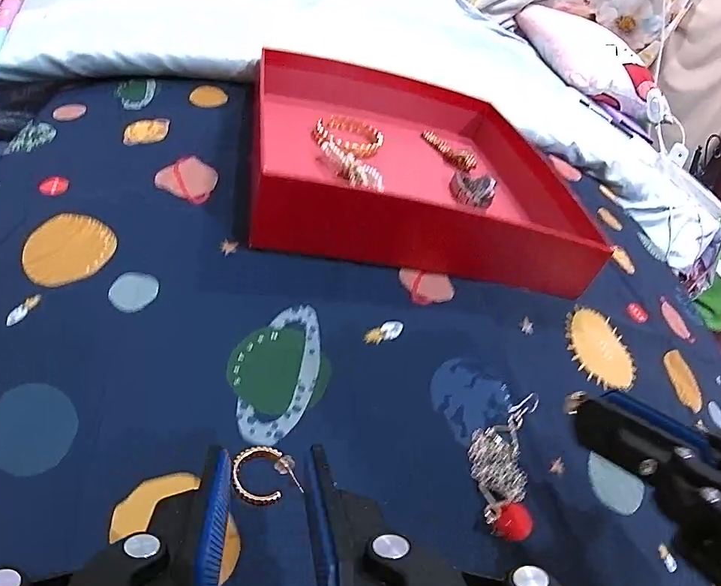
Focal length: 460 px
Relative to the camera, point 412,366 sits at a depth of 9.0 in.
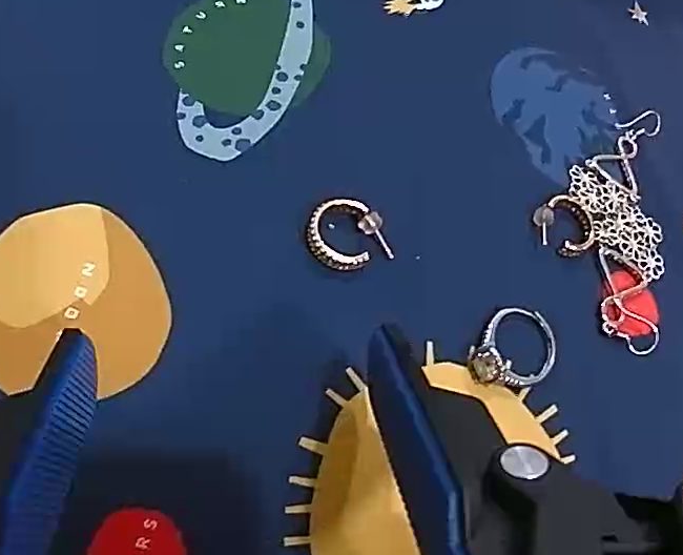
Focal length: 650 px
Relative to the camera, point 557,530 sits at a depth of 2.8 in.
